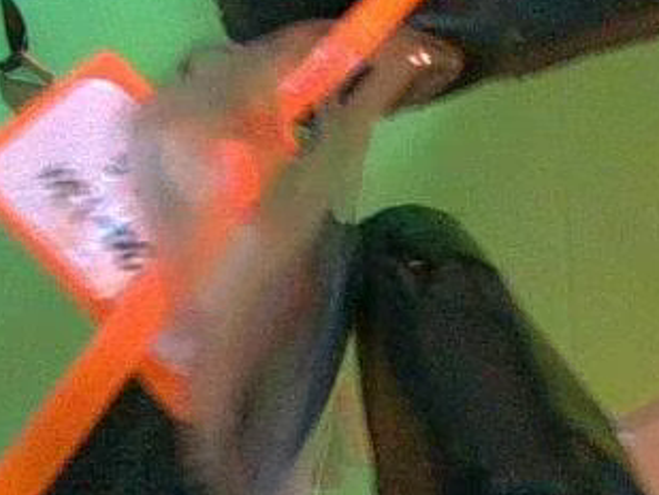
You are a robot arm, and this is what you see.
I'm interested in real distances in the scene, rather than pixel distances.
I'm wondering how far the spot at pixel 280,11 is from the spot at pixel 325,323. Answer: 3.3 centimetres
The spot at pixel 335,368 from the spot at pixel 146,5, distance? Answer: 19.9 centimetres
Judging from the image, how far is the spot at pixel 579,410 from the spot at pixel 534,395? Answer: 0.4 centimetres
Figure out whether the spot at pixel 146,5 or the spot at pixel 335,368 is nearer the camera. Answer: the spot at pixel 335,368
